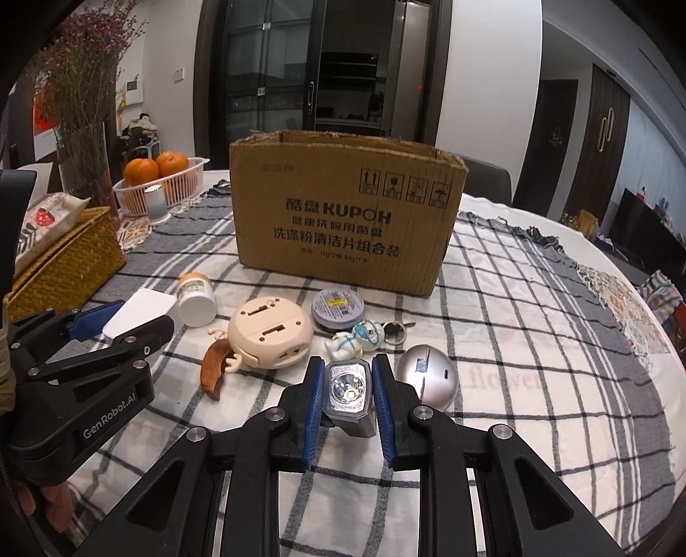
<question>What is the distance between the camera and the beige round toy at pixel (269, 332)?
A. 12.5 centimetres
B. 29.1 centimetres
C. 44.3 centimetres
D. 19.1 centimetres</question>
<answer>D</answer>
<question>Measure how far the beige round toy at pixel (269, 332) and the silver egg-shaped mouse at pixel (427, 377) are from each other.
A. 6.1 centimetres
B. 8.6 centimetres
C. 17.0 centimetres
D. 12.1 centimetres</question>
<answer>D</answer>
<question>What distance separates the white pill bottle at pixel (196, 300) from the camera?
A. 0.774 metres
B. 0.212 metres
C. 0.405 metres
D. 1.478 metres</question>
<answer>B</answer>
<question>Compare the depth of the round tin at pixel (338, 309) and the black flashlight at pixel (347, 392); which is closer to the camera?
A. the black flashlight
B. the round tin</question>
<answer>A</answer>
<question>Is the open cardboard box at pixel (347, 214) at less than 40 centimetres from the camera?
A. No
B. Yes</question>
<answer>B</answer>
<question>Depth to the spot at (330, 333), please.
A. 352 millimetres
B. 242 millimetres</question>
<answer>B</answer>
